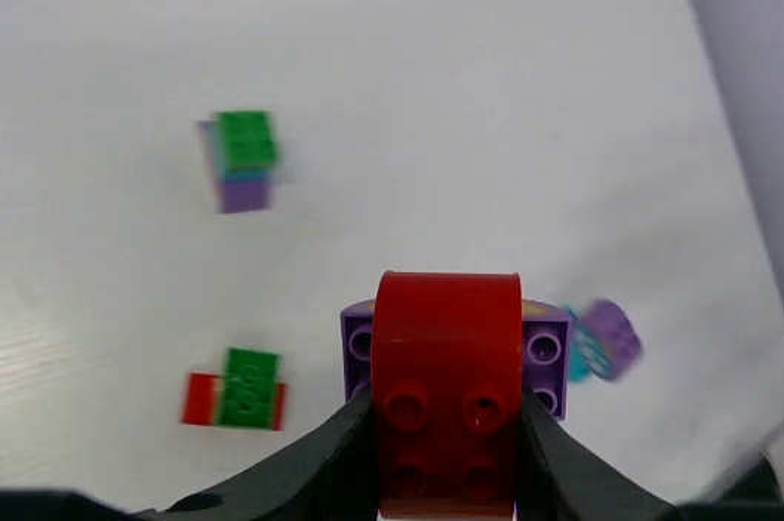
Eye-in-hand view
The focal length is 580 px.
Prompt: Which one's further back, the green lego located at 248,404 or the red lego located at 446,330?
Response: The green lego is more distant.

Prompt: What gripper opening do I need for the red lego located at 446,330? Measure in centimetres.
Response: It's about 3.1 cm across.

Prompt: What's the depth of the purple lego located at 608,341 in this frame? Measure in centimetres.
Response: I'd say 46.1 cm.

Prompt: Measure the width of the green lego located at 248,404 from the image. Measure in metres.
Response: Around 0.031 m, I'd say.

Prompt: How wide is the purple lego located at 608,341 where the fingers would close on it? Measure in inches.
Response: Just about 2.3 in.

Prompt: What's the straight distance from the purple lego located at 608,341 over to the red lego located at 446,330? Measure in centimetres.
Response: I get 35.9 cm.

